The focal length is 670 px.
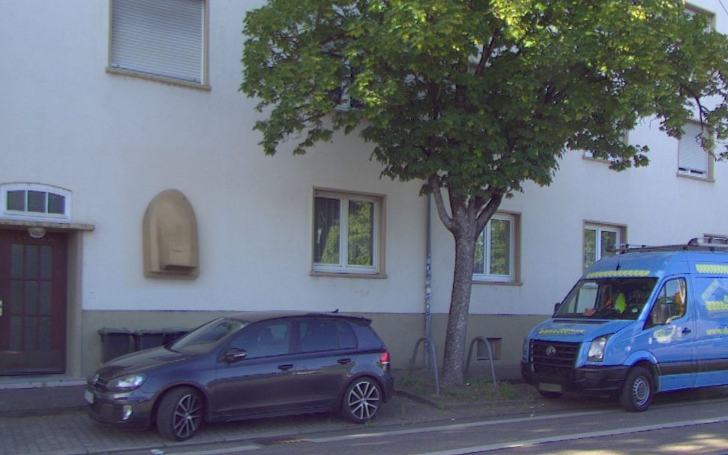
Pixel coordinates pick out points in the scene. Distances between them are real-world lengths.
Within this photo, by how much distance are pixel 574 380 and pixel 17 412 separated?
8.15 metres

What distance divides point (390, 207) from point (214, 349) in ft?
22.7

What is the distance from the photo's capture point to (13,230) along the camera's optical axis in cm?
1079

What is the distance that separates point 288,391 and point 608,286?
7211 millimetres

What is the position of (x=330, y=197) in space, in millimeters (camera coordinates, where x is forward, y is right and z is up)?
(13726, -677, 588)

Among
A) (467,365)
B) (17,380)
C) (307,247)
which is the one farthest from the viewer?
(467,365)

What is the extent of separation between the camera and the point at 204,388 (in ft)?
25.1

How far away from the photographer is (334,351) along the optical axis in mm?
8836

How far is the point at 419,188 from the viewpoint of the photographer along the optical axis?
1214 centimetres

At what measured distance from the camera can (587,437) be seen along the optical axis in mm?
7770

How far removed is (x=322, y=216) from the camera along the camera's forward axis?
14.1 metres

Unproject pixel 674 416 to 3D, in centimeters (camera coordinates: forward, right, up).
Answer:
(947, 444, -260)

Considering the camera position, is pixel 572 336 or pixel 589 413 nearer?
pixel 589 413

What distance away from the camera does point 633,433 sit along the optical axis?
798 cm

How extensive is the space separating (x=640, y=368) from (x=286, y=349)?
578 cm

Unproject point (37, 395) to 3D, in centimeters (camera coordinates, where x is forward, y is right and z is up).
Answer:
(955, -487, -240)

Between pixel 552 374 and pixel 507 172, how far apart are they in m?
3.23

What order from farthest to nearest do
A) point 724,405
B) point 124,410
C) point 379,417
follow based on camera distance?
1. point 724,405
2. point 379,417
3. point 124,410

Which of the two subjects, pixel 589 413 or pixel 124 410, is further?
pixel 589 413

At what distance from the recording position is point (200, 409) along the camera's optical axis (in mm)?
7910

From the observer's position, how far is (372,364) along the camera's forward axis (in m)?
9.20

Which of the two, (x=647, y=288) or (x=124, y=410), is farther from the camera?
(x=647, y=288)

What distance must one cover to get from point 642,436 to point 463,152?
5034 mm
